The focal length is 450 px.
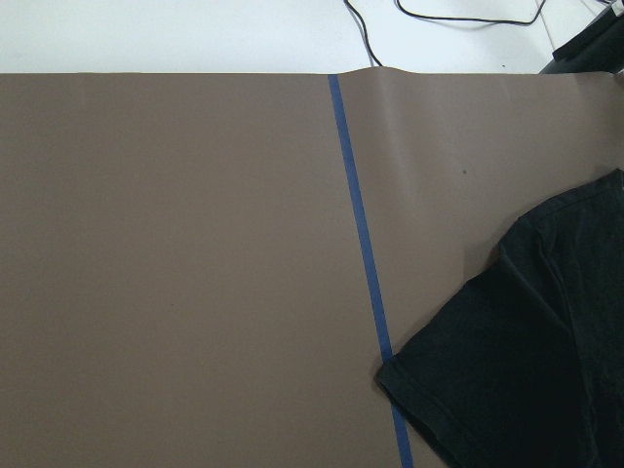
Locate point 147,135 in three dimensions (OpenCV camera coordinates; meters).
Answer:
(-0.145, -0.090, 0.400)

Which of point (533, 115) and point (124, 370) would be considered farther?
point (533, 115)

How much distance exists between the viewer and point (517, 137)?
0.489m

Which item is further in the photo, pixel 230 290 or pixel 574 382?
pixel 574 382

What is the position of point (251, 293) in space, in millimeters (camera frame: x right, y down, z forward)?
(-51, 48, 377)

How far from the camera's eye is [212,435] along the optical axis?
1.112 feet

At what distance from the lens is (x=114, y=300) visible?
0.353 meters

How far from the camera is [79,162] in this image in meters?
0.380

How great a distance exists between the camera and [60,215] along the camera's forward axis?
1.193 ft

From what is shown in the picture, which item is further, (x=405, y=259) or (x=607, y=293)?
(x=607, y=293)

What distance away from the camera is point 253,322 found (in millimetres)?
371

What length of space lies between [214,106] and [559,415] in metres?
0.417

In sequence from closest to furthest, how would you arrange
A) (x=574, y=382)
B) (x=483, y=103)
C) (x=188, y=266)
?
1. (x=188, y=266)
2. (x=574, y=382)
3. (x=483, y=103)

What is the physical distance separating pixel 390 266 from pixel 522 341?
139 mm

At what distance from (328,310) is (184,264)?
12.6 centimetres

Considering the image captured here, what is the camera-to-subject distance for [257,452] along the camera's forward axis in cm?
34.2

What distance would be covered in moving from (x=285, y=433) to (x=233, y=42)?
46.5cm

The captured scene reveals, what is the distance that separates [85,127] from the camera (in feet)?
1.281

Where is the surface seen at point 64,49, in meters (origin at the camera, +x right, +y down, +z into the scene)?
(-0.287, -0.217, 0.523)

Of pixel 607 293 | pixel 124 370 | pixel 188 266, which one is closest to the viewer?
pixel 124 370

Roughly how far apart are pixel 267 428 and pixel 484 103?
39.3 centimetres

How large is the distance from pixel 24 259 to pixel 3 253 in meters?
0.016

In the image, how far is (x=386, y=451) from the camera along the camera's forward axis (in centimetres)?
36.2
